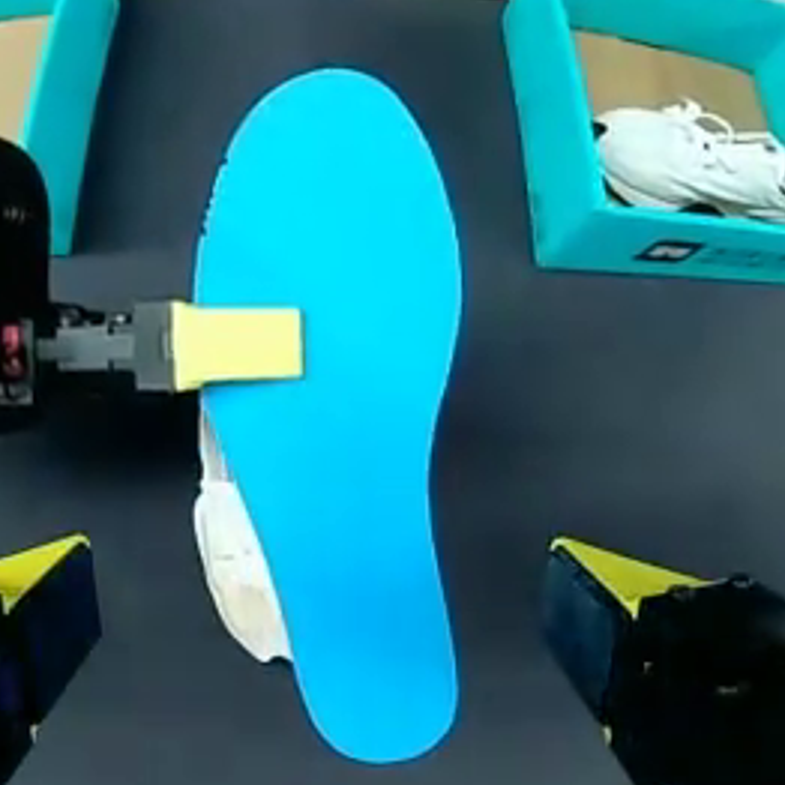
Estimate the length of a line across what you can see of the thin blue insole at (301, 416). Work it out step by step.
Actual size ≈ 7.2 cm
Opposite edges: (211, 416), (435, 416)
Size in pixels = 435 - 211 = 224 px
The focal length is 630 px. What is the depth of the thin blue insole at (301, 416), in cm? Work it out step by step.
Distance from the camera = focal length × actual size / size in pixels = 630 × 7.2 / 224 = 20.2 cm
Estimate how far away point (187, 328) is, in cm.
18.3
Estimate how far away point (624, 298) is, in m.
0.564
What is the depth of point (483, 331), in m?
0.549
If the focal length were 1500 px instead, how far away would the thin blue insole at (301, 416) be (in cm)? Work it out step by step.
Distance from the camera = focal length × actual size / size in pixels = 1500 × 7.2 / 224 = 48.2 cm
